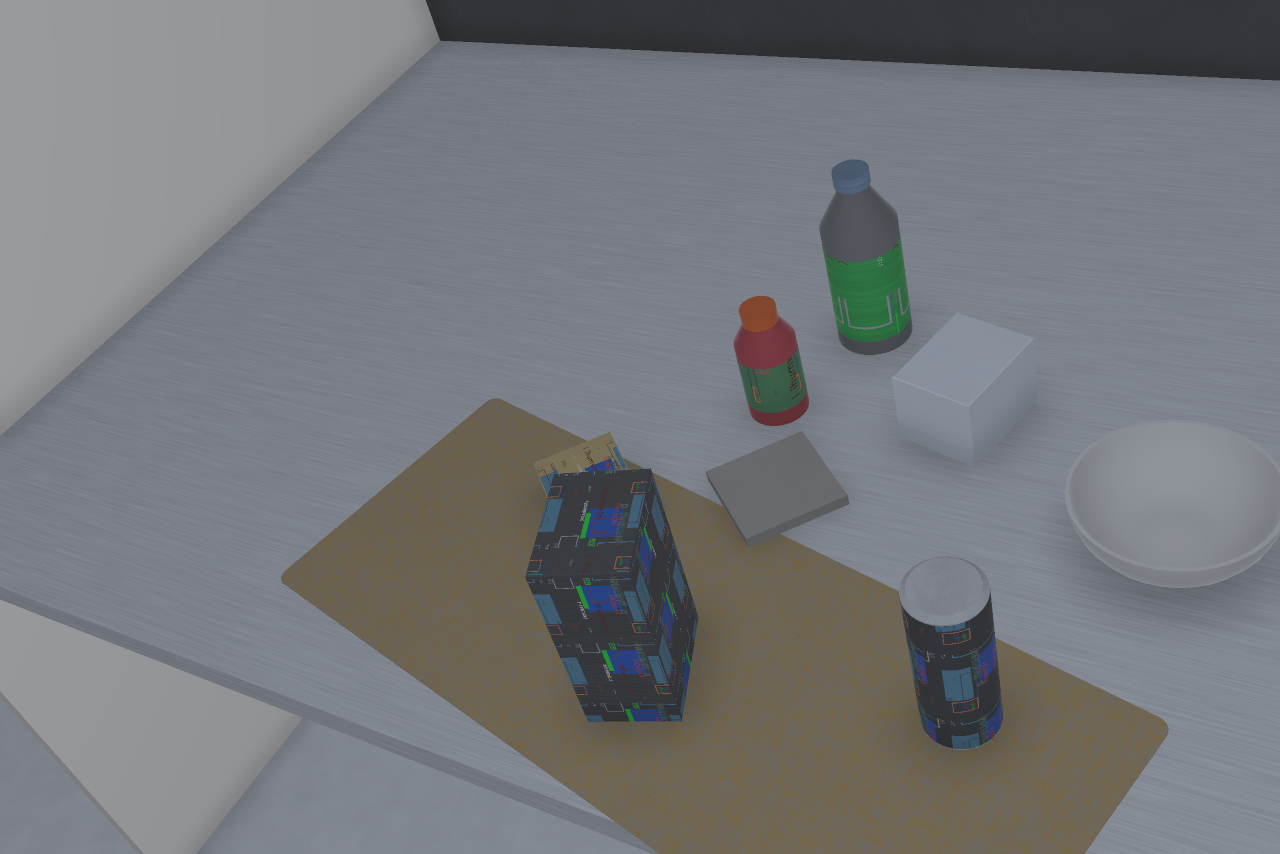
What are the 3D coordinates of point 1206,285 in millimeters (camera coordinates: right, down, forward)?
(475, -119, 1157)

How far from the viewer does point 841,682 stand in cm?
94.8

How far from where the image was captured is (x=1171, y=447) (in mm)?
993

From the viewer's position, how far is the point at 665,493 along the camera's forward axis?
1125 millimetres

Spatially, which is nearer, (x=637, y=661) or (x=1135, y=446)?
(x=637, y=661)

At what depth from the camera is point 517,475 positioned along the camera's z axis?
46.62 inches

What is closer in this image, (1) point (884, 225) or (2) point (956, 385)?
(2) point (956, 385)

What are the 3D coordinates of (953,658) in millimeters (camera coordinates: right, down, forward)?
(186, 137, 820)

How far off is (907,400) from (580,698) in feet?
1.13

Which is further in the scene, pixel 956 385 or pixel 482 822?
pixel 482 822

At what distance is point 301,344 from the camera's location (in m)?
1.41

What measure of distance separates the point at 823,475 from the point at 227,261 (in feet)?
2.68

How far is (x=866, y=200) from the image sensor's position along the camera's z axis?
1109 mm

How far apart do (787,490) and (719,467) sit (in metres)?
0.07

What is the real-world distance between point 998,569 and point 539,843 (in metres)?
0.86

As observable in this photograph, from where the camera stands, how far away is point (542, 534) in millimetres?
895

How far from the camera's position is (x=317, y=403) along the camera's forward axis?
4.365ft
